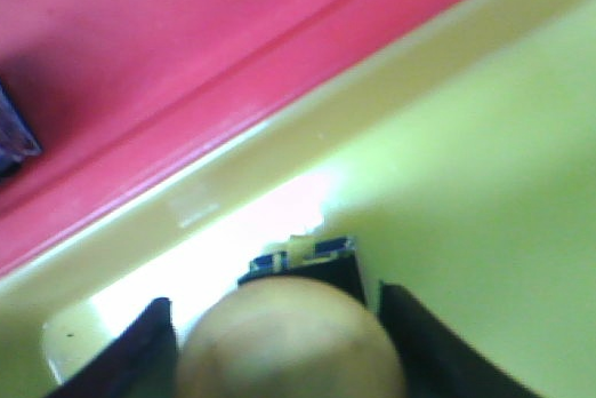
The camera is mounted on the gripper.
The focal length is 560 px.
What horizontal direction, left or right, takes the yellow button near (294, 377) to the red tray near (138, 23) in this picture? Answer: left
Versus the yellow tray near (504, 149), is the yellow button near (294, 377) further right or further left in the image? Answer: left
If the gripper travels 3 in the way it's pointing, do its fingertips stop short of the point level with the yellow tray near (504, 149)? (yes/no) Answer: No.
